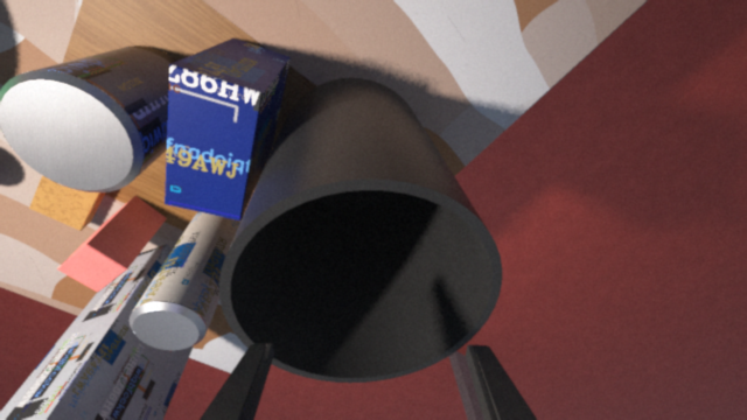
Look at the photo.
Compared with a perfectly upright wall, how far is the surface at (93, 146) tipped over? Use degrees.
90 deg
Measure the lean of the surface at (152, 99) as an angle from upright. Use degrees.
0 deg
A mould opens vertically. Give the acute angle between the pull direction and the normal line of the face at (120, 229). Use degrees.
90 deg
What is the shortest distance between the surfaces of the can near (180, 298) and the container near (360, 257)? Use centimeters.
7 cm
